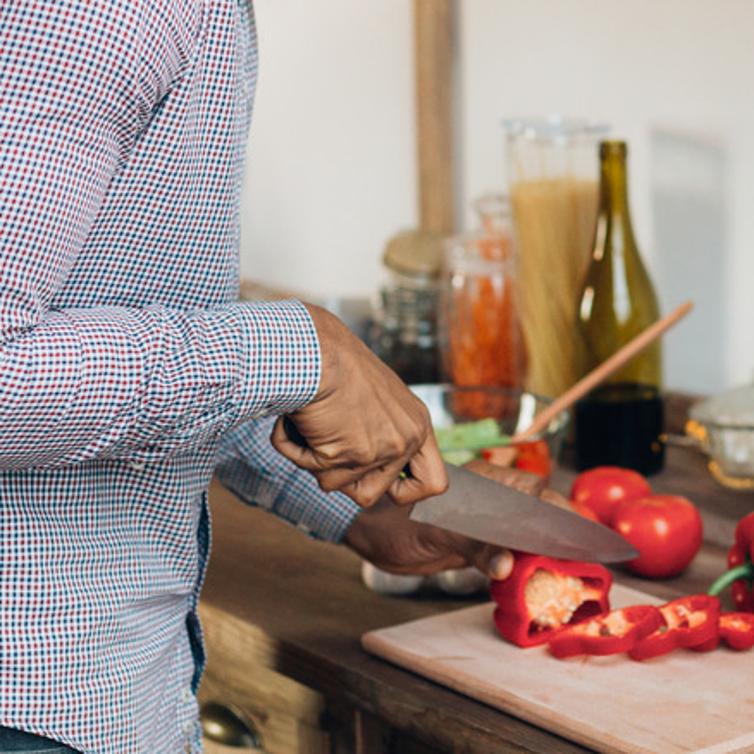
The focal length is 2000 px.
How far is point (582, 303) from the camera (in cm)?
196.2
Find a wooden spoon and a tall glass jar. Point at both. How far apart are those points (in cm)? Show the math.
Wooden spoon: pixel (603, 370), depth ≈ 186.3 cm
Tall glass jar: pixel (553, 234), depth ≈ 200.2 cm
Offset in the image plane ≈ 14.7 cm
Depth offset = 200.2 - 186.3 = 13.9 cm
Total distance = √(offset in the image plane² + depth offset²) = √(14.7² + 13.9²) = 20.2 cm
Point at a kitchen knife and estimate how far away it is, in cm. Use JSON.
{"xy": [512, 517], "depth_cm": 150.5}
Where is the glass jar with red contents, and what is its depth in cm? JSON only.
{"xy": [482, 303], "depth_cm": 205.9}
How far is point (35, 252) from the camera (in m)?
1.25
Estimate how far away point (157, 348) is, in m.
1.28
